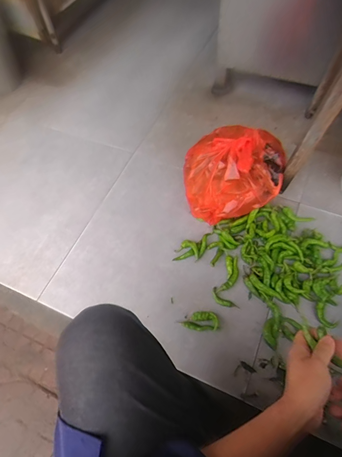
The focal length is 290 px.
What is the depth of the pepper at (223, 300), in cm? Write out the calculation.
Opposite edges: (214, 287), (236, 307)
Real size ≈ 8.1 cm
Size in pixels = √((236 − 214)² + (307 − 287)²) = 30 px
Depth = focal length × real size / size in pixels = 290 × 8.1 / 30 = 78.3 cm
